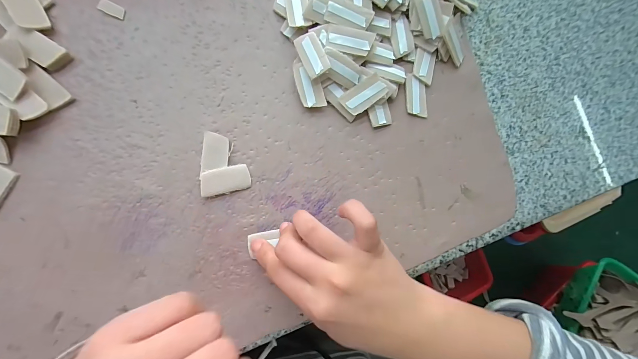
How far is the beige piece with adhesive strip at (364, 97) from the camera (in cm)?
25.9
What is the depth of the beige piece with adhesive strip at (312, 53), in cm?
24.7
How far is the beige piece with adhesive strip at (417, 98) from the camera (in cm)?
27.7
